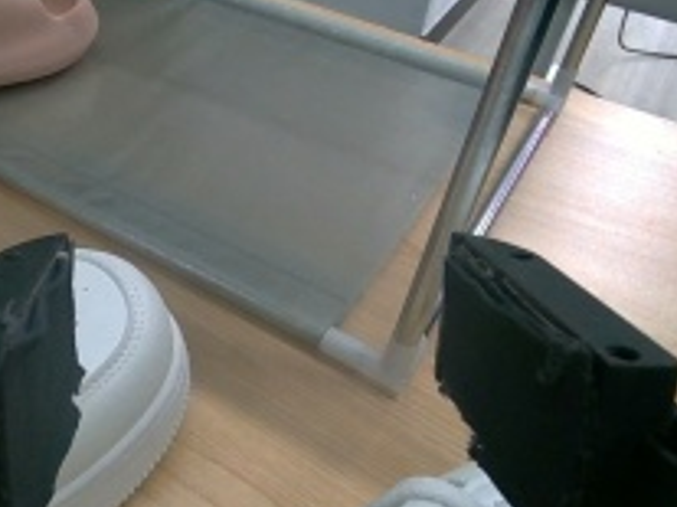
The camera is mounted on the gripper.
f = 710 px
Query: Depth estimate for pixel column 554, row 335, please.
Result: roughly 8.4 centimeters
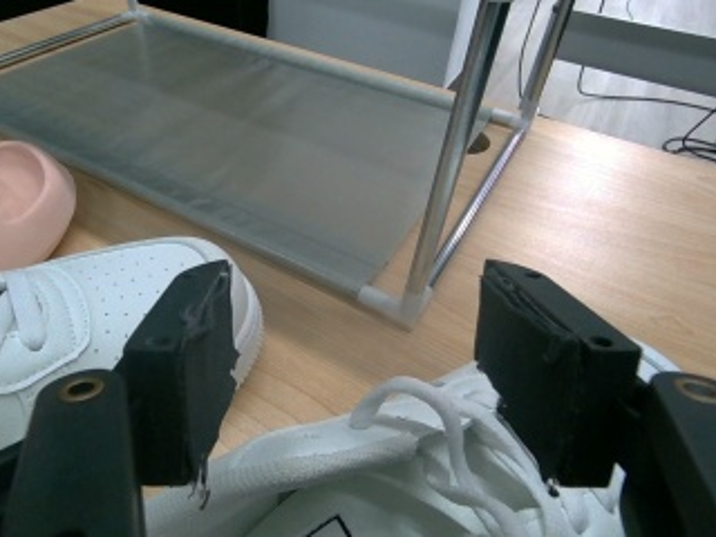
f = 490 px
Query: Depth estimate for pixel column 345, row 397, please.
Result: roughly 23.7 centimeters
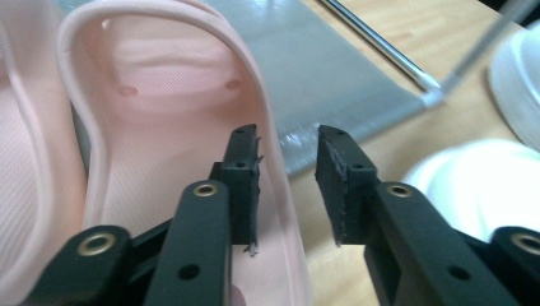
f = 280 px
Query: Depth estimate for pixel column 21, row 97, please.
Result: roughly 13.8 centimeters
